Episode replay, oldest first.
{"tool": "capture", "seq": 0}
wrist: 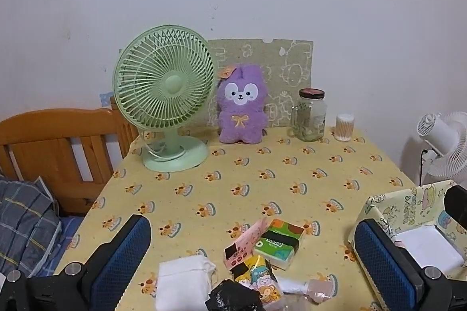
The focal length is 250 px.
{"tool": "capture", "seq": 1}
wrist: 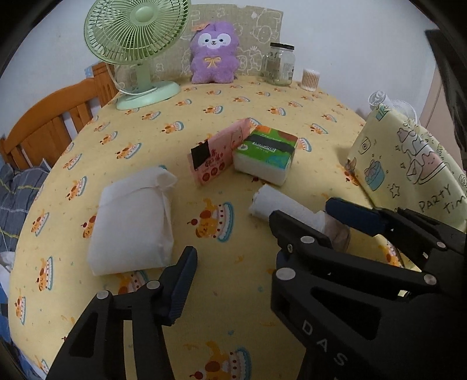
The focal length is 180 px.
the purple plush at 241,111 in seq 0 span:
0.221 m
